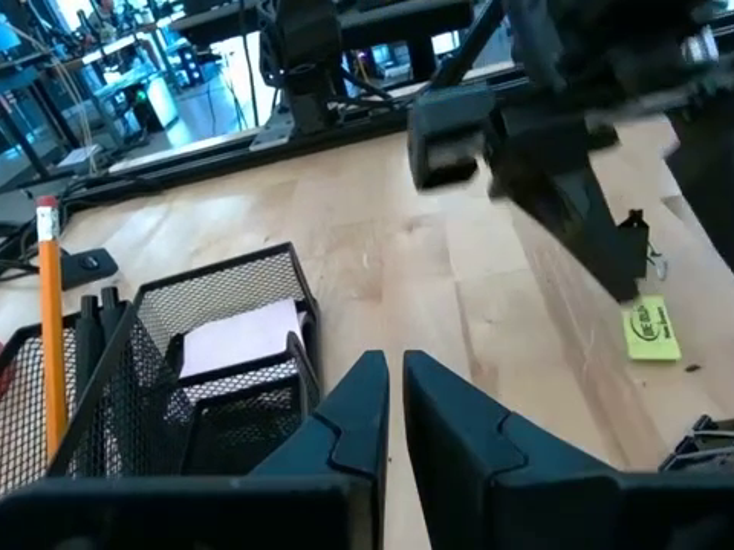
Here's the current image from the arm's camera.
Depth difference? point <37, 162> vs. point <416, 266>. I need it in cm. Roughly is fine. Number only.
342
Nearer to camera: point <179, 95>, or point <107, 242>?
point <107, 242>
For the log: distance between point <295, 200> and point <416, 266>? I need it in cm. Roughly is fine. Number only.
19
